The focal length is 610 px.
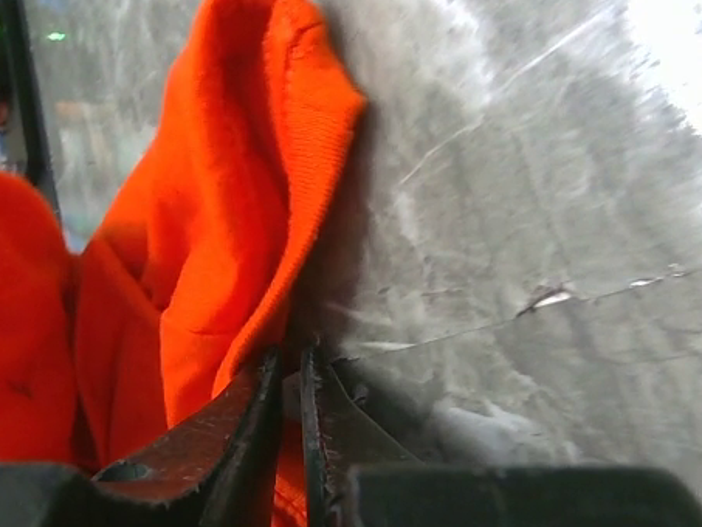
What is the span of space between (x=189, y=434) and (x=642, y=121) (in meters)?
0.078

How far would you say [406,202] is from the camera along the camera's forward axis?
121 mm

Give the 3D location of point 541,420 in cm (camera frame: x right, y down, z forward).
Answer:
(3.1, 2.6, 10.1)

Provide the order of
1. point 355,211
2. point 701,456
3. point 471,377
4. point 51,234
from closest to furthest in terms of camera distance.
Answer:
point 701,456
point 471,377
point 355,211
point 51,234

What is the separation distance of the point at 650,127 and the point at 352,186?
0.064 metres

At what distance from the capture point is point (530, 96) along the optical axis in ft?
0.320

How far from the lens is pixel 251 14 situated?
5.66 inches

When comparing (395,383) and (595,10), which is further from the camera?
(395,383)

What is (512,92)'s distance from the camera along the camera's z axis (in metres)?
0.100

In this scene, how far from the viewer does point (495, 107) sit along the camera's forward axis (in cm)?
10.3

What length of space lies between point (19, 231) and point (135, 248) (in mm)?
36

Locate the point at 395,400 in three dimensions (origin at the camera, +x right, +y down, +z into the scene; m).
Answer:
(0.009, 0.029, 0.129)

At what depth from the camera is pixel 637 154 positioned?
0.085m

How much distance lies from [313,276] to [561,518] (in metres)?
0.120

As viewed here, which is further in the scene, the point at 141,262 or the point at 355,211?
the point at 141,262

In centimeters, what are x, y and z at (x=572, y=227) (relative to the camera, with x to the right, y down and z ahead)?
(3.3, -0.5, 9.4)

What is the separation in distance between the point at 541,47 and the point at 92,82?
243mm

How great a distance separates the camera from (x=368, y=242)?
132 mm

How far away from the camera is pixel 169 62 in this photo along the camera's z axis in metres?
0.207

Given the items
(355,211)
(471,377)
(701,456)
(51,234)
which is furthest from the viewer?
(51,234)

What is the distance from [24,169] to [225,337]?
1.034 ft

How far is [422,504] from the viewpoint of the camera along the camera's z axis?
35mm

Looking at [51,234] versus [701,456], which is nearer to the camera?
[701,456]
